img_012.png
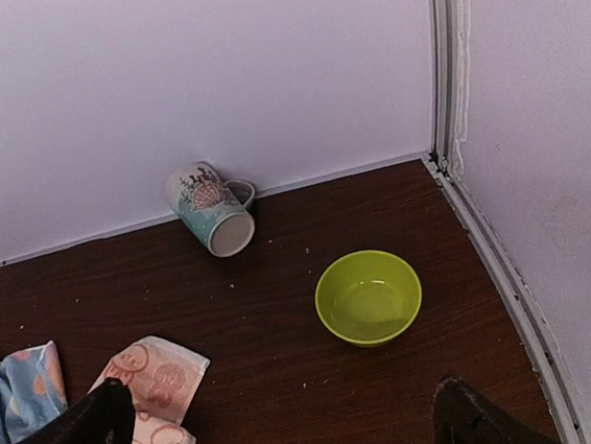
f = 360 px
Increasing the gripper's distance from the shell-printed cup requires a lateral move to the right.
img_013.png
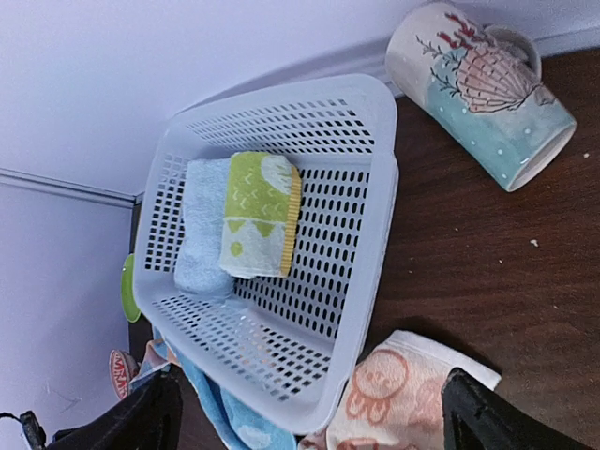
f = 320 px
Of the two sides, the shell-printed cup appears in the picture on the right.
